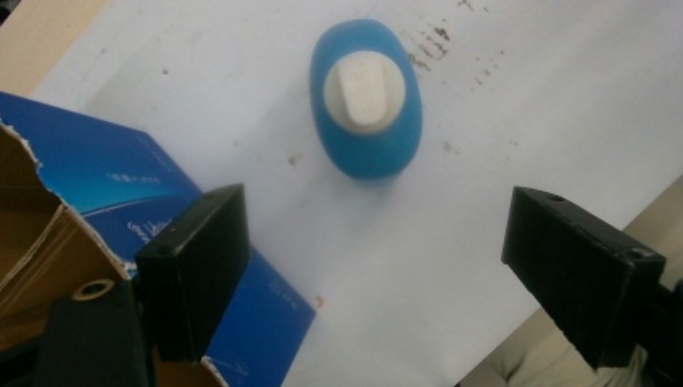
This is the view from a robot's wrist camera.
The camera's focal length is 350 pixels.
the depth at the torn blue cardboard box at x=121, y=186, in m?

0.232 meters

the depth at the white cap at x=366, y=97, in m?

0.129 meters

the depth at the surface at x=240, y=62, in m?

0.334 meters

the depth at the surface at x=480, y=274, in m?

0.318 meters

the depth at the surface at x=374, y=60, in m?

0.134 meters

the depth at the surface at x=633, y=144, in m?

0.304 meters

